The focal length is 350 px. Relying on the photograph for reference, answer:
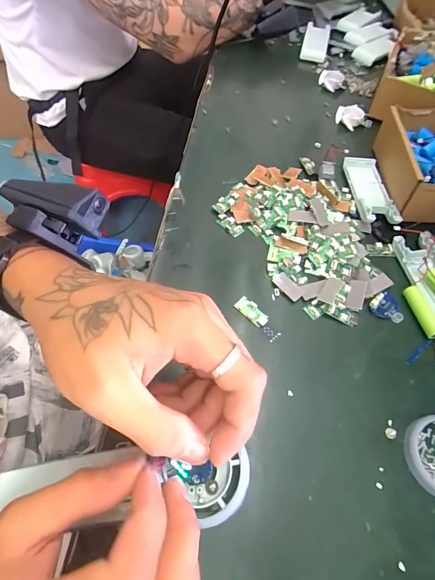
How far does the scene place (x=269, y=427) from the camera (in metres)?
0.271

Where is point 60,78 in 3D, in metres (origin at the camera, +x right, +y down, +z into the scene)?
(-0.303, -0.411, 0.685)

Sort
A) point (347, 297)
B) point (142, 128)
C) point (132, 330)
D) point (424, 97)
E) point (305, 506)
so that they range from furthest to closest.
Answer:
point (142, 128)
point (424, 97)
point (347, 297)
point (305, 506)
point (132, 330)

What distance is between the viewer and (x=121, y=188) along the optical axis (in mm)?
898

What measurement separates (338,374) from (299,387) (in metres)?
0.036

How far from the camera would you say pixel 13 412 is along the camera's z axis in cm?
40.2

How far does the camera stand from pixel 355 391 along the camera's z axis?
28.8 centimetres

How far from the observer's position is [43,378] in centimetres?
43.6

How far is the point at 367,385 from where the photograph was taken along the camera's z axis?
291 mm

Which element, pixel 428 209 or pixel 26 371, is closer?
pixel 428 209

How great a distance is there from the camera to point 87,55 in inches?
25.93

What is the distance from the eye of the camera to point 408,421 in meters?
0.277

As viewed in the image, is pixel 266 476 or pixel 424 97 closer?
pixel 266 476

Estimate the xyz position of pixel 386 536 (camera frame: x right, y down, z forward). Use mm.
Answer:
(114, 166, 239)

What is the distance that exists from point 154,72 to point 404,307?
0.724 m

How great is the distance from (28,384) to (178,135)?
1.706ft

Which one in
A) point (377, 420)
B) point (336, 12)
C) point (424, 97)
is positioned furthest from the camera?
point (336, 12)

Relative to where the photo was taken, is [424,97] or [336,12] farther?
[336,12]

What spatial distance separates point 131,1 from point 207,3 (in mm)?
105

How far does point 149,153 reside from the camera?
0.725 meters

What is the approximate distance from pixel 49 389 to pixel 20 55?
24.24 inches

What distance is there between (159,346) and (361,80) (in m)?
0.542

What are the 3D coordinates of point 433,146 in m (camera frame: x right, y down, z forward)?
(0.238, -0.158, 0.389)
